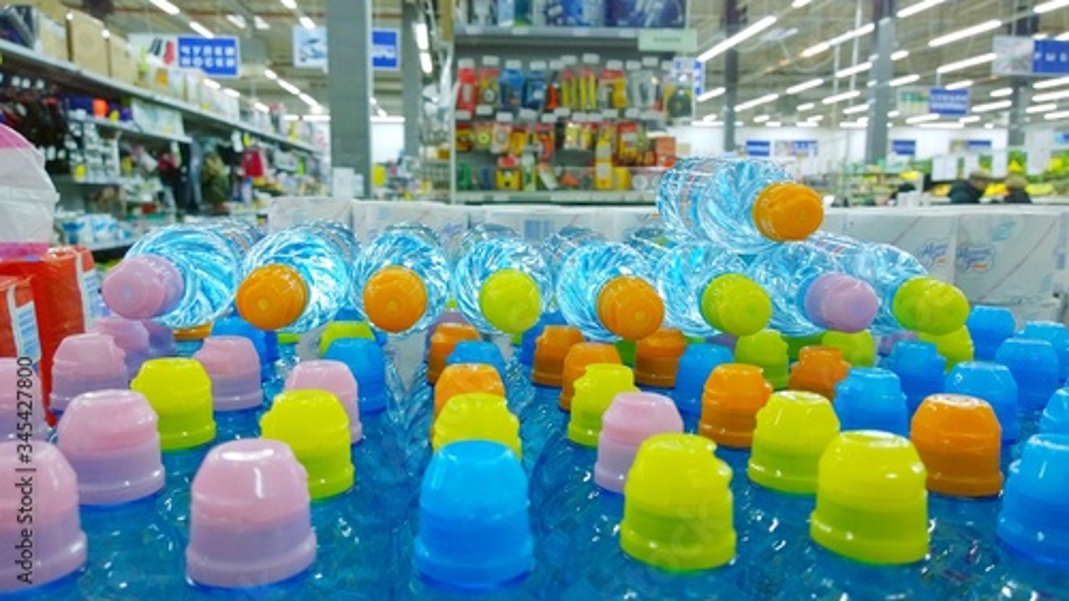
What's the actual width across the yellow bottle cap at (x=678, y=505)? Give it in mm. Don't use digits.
Thirty-eight millimetres.

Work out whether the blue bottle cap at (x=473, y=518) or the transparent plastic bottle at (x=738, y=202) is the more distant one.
The transparent plastic bottle.

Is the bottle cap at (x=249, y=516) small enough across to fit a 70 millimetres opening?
Yes.

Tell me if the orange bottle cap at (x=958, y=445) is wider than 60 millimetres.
No.

